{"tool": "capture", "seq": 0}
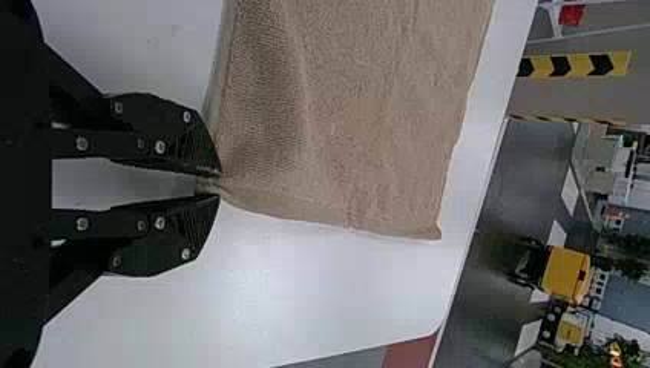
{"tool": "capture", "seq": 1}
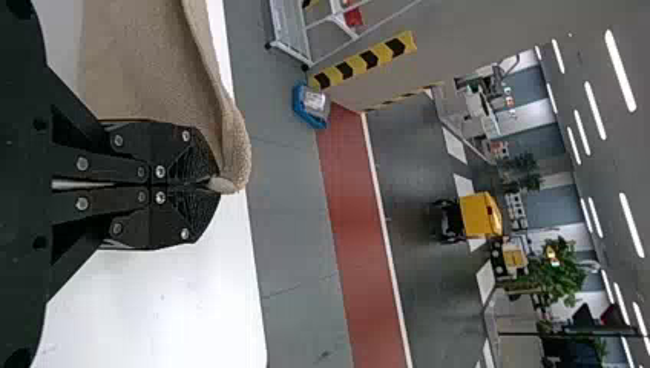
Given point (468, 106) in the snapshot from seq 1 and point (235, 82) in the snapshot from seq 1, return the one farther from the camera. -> Point (468, 106) in the snapshot from seq 1
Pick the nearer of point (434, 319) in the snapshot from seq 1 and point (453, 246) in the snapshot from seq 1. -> Point (434, 319) in the snapshot from seq 1
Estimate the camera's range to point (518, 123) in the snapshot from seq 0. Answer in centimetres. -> 320.9 cm
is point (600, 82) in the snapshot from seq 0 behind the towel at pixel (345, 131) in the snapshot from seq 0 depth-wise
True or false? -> True
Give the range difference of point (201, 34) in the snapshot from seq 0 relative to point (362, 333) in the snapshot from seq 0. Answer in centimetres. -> -16.0 cm
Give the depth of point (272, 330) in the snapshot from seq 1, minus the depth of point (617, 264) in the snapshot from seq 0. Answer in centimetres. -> -951.4 cm
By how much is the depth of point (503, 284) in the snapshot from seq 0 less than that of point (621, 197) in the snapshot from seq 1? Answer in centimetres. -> 240.9 cm
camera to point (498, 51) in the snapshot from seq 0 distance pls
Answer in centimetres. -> 47.9 cm
